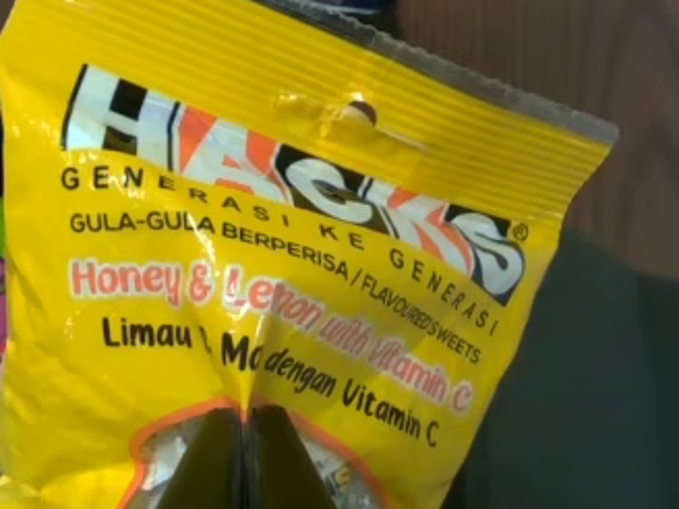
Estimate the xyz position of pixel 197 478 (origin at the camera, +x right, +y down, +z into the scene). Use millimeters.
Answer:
(-15, 24, 72)

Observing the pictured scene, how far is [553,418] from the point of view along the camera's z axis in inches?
11.18

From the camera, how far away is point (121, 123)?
104 mm

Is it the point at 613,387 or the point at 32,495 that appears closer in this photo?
the point at 32,495

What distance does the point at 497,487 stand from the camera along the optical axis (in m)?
0.26

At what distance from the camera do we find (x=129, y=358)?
101 millimetres

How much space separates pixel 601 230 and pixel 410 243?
0.25m

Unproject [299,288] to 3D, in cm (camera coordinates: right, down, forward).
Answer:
(-0.7, 0.5, 10.4)

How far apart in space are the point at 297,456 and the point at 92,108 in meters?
0.06

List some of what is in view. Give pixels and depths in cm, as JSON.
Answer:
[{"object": "packet", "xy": [282, 259], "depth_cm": 10.5}]

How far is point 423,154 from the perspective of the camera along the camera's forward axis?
4.71 inches

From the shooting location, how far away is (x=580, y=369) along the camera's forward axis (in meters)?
0.30

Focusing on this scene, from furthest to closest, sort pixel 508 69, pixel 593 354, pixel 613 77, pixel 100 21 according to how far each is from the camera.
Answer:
pixel 613 77, pixel 508 69, pixel 593 354, pixel 100 21

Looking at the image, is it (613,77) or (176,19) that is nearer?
(176,19)

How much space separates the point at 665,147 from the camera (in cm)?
37.5

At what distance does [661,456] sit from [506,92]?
0.841ft

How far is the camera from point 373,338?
0.364 feet

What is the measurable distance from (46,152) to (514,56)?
280 mm
